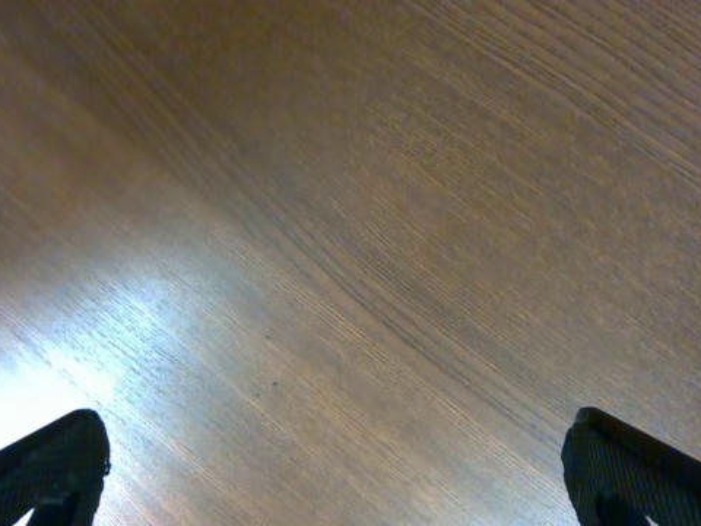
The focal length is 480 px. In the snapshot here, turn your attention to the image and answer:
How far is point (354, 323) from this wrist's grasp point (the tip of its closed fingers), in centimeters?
21.1

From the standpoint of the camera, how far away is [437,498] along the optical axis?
0.308m

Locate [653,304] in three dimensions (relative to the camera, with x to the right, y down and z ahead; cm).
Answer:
(16.4, 2.3, 25.7)

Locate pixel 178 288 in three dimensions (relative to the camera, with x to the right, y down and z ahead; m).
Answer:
(-0.124, 0.018, 0.339)

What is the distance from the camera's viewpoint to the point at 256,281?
32.1 cm

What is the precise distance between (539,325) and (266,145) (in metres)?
0.201

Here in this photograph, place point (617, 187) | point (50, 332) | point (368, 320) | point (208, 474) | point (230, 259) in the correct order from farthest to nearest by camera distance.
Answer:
1. point (50, 332)
2. point (208, 474)
3. point (230, 259)
4. point (368, 320)
5. point (617, 187)

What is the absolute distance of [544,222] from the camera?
267mm

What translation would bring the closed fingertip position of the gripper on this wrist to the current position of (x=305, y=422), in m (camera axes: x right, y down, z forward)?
(-0.029, 0.076, 0.231)

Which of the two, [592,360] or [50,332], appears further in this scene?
[50,332]

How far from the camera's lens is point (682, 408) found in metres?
0.260

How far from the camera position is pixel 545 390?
0.279 metres

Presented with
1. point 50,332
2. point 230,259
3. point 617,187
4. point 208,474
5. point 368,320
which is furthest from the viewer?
point 50,332

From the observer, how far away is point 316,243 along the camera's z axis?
0.306 m

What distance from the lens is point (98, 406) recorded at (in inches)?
14.82

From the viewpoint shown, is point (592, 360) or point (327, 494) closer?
point (592, 360)

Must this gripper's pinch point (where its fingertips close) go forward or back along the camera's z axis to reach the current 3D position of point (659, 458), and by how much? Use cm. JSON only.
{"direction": "back", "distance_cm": 2.4}

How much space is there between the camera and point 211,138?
31.6cm

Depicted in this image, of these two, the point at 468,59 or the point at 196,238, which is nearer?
the point at 468,59

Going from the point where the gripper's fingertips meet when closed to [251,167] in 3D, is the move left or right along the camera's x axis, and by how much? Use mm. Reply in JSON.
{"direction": "left", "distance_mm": 63}

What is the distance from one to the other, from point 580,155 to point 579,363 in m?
0.117

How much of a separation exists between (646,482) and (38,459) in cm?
9.4

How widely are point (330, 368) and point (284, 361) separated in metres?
0.034

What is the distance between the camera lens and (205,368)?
343 mm

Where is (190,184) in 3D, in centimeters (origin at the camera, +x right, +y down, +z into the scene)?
(-11.0, -5.4, 32.5)

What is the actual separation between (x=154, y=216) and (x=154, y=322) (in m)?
0.078
